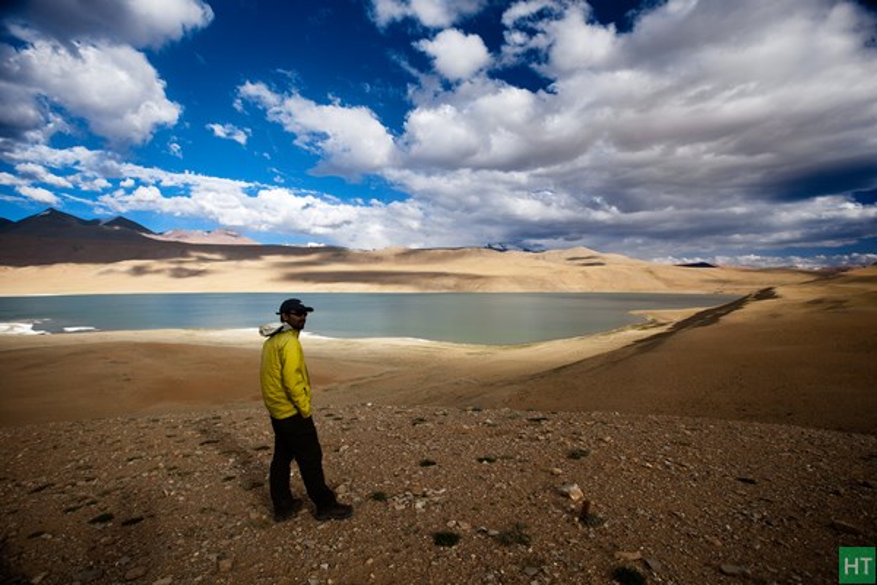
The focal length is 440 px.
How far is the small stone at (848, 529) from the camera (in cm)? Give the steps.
Endpoints: (830, 524), (862, 533)
Real size ≈ 34.9 cm
Size in the image = √((862 - 830)² + (533 - 524)²) = 33 px
Depth = focal length × real size / size in the image = 440 × 34.9 / 33 = 465.3 cm
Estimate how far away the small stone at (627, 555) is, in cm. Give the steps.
Endpoints: (616, 556), (642, 555)
Real size ≈ 26.1 cm
Size in the image = √((642 - 616)² + (556 - 555)²) = 26 px
Depth = focal length × real size / size in the image = 440 × 26.1 / 26 = 441.7 cm
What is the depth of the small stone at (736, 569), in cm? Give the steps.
Endpoints: (718, 567), (750, 573)
Real size ≈ 30.3 cm
Size in the image = √((750 - 718)² + (573 - 567)²) = 33 px
Depth = focal length × real size / size in the image = 440 × 30.3 / 33 = 404.0 cm
